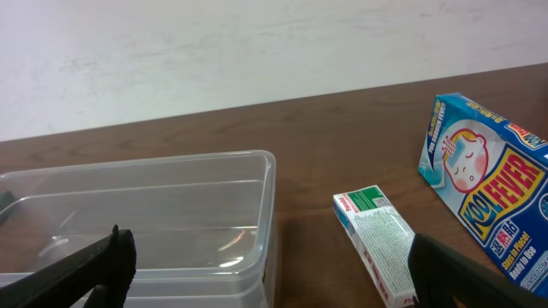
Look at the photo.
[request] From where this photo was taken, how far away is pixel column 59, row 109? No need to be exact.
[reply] about 611 mm
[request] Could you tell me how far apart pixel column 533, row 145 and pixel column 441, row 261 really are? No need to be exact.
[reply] about 194 mm
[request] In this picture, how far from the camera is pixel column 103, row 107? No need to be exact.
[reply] about 605 mm
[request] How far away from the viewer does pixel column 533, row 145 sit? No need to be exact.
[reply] about 203 mm
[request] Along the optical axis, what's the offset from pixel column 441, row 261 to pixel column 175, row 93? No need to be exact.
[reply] about 504 mm
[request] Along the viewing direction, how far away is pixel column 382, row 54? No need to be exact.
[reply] about 540 mm
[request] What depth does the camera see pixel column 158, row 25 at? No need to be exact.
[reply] about 507 mm
